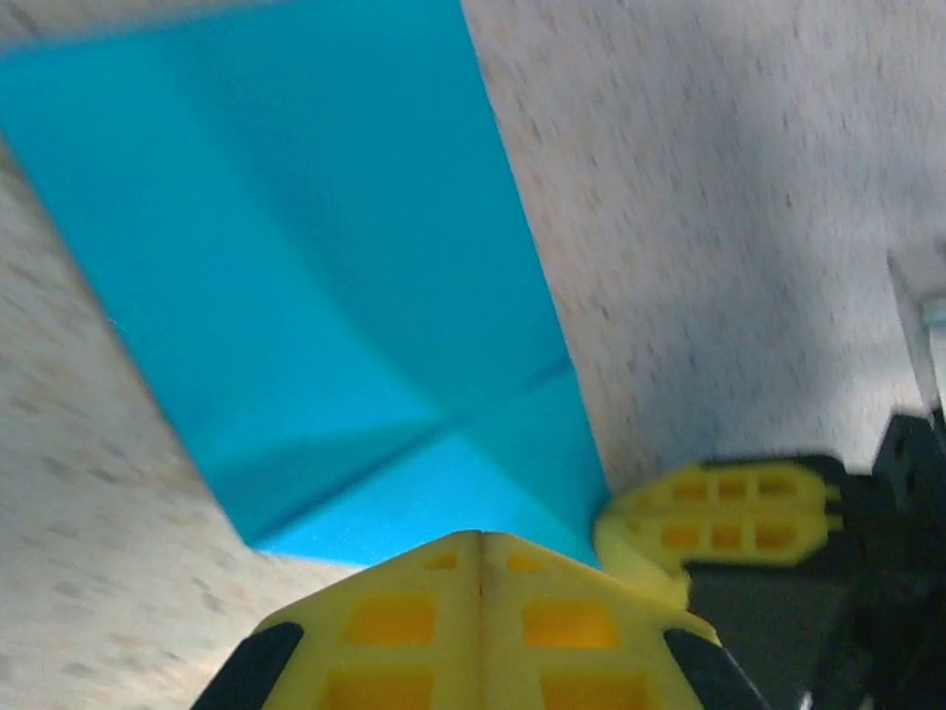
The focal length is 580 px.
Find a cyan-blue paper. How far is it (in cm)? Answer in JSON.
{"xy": [277, 188], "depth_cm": 12.3}
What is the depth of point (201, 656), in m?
0.120
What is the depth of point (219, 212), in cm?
11.7
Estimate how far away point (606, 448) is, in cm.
18.2
